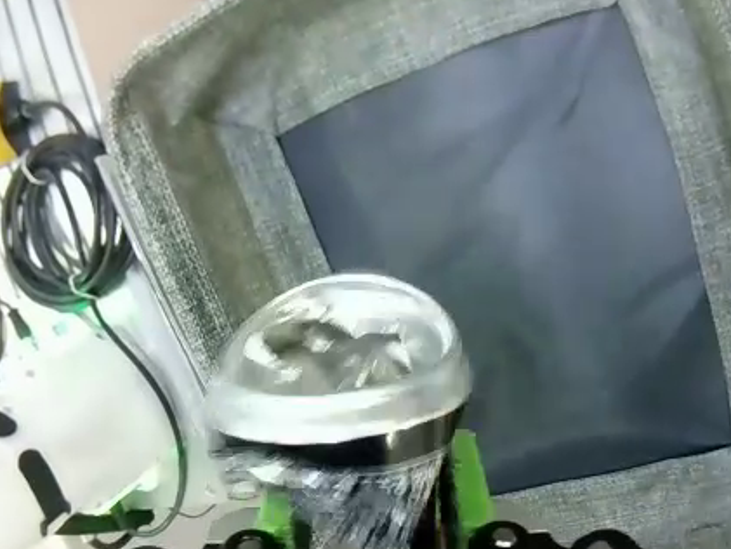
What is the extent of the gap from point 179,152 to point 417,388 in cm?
18.1

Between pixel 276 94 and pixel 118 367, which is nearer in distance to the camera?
pixel 276 94

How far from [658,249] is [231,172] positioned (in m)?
0.192

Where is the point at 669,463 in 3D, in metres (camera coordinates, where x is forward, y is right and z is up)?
(0.266, 0.144, -0.087)

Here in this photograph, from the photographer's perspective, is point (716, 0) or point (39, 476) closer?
point (716, 0)

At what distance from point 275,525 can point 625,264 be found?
19.7cm

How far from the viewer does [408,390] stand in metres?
0.117

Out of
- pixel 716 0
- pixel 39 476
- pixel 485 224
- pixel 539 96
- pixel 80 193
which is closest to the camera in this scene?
pixel 716 0

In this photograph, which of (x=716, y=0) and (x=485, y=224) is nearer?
(x=716, y=0)

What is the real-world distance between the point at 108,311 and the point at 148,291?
0.141 ft

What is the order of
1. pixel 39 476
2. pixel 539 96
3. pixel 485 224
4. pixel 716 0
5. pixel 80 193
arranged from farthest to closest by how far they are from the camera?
pixel 80 193
pixel 39 476
pixel 485 224
pixel 539 96
pixel 716 0

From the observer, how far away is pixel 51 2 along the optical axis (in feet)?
1.531

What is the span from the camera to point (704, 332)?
24.5cm

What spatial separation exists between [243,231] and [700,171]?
199mm

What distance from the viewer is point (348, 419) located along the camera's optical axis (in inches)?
4.51

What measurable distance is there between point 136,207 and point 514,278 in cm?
16.0

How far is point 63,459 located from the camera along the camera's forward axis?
16.73 inches

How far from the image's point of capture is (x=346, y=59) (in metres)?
0.261

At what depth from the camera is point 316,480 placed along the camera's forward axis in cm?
11.6

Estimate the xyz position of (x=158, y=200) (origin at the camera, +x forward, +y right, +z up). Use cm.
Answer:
(23.7, -8.1, 2.9)

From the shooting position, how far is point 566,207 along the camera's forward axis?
9.97 inches

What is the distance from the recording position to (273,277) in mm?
293

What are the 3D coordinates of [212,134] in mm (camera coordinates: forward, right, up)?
(281, -70, 65)
